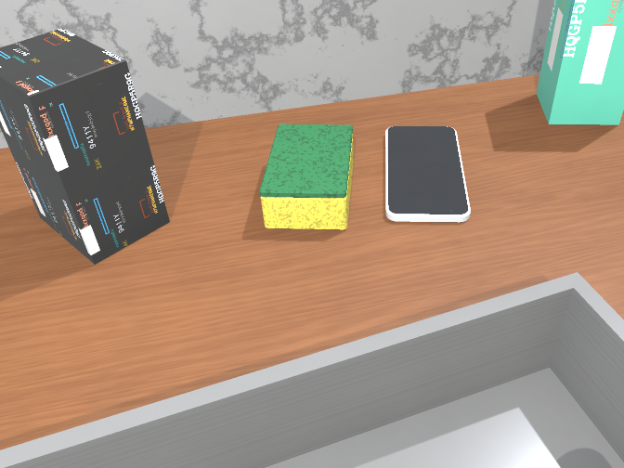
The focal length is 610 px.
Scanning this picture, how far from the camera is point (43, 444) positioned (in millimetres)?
285

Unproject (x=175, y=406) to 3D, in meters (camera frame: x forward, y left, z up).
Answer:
(0.296, 0.064, -0.082)

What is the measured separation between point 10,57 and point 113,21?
0.218 meters

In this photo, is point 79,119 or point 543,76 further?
point 543,76

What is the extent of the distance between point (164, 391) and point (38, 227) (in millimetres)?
221

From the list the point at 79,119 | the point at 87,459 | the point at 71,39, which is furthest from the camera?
the point at 71,39

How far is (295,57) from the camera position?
703 mm

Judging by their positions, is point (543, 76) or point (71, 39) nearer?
point (71, 39)

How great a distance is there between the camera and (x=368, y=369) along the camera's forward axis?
0.321 m

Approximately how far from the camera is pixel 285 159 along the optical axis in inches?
20.49

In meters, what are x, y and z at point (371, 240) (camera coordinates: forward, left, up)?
(0.494, -0.049, -0.005)

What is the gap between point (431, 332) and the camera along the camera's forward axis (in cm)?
31.9

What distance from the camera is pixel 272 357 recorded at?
1.341ft

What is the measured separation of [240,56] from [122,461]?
496 mm

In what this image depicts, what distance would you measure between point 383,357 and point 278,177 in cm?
22.2

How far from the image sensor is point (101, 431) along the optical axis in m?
0.288

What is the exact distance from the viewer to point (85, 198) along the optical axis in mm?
459
